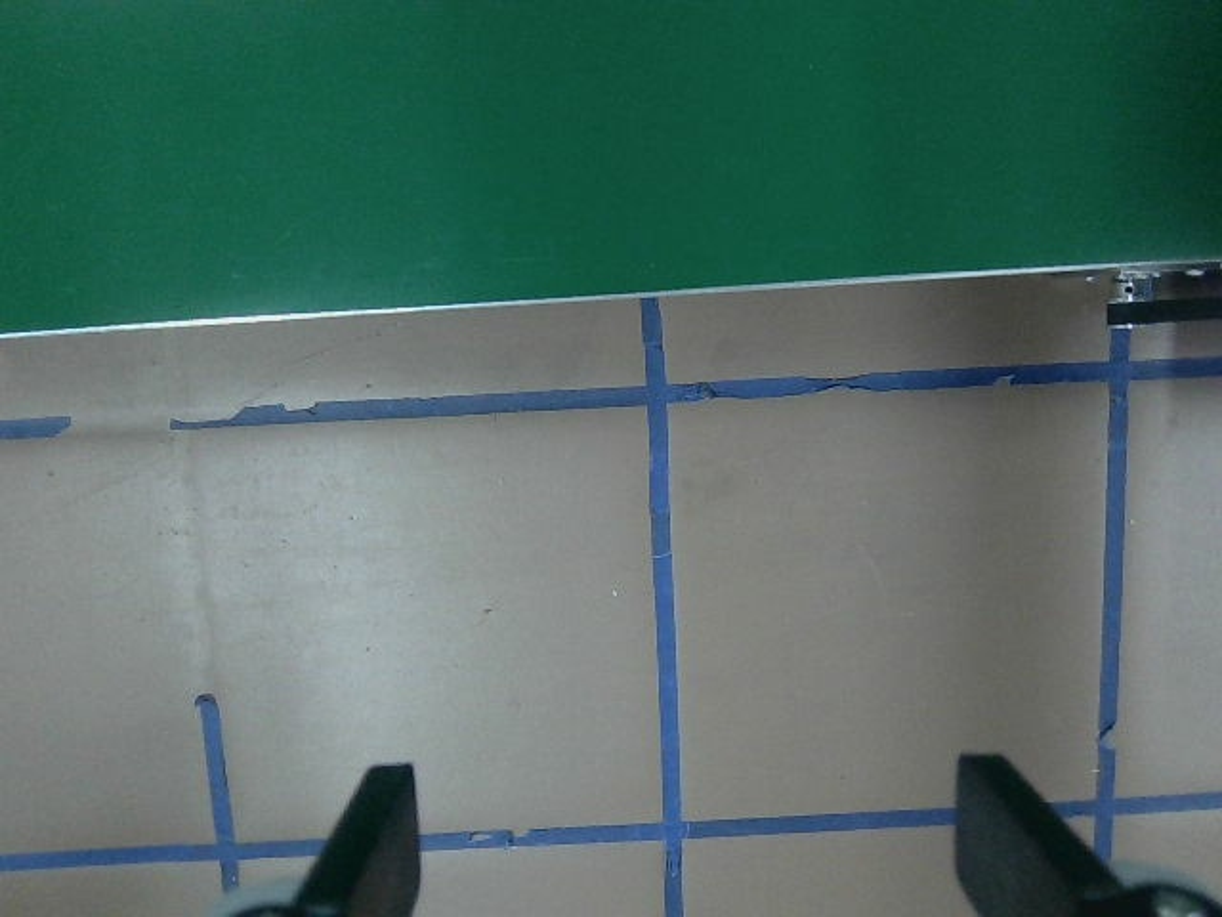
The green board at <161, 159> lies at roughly 0.368 metres from the camera.
